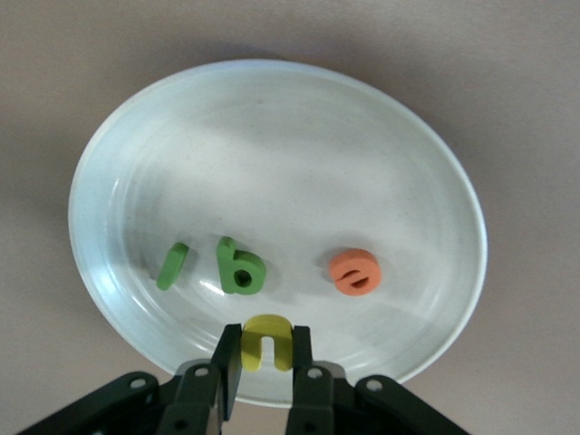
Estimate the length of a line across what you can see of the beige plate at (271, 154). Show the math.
Physical size ≈ 18.6 cm
Edges: (69, 207), (486, 232)
Size in pixels = sqrt((486 - 69)^2 + (232 - 207)^2) = 418 px
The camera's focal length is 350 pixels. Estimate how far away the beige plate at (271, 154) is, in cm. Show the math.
Depth = focal length * physical size / size in pixels = 350 * 18.6 / 418 = 15.6 cm
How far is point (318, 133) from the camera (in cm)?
15.7
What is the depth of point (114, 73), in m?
0.159
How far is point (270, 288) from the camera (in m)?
0.203
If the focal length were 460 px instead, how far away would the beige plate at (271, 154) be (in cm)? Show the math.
Depth = focal length * physical size / size in pixels = 460 * 18.6 / 418 = 20.5 cm
